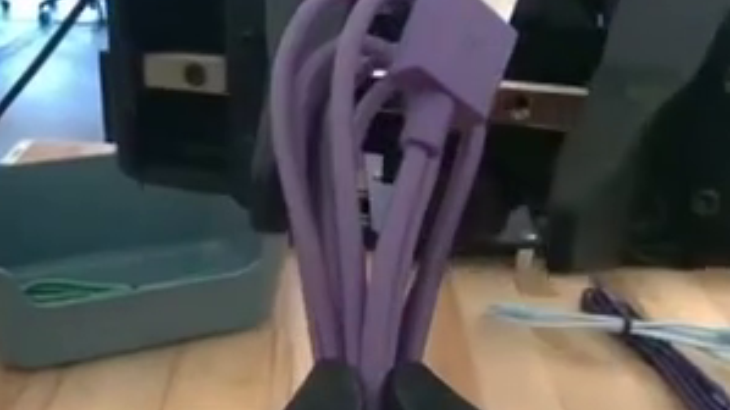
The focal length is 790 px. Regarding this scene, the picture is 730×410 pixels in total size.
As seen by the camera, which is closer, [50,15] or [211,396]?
[211,396]

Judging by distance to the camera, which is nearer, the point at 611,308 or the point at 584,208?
the point at 584,208

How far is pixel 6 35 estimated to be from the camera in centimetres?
440.4

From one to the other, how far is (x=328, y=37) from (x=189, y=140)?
8.3cm

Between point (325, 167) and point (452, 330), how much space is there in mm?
430

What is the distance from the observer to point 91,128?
3.04 m

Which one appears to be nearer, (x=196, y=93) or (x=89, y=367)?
(x=196, y=93)

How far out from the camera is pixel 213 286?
475mm

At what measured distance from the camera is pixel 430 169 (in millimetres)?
116

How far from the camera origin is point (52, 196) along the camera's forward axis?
0.54 m

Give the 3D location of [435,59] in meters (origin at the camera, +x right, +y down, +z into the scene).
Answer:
(0.010, -0.021, 0.117)

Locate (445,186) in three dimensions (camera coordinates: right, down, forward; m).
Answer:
(0.012, -0.003, 0.121)

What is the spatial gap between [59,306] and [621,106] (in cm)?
36.4

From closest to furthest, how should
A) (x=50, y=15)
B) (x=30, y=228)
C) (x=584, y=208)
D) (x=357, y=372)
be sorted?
(x=357, y=372)
(x=584, y=208)
(x=30, y=228)
(x=50, y=15)

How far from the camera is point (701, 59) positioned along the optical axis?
163 millimetres

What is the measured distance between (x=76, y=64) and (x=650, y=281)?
3.65 m

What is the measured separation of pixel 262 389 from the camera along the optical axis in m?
0.46

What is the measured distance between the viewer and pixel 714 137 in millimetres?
175

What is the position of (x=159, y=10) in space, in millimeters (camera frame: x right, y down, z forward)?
(-49, -45, 186)

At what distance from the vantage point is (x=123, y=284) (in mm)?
541

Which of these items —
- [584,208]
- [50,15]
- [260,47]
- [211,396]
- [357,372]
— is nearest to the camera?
[357,372]

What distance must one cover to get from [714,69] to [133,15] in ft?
0.42

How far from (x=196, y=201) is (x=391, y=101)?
0.47 m
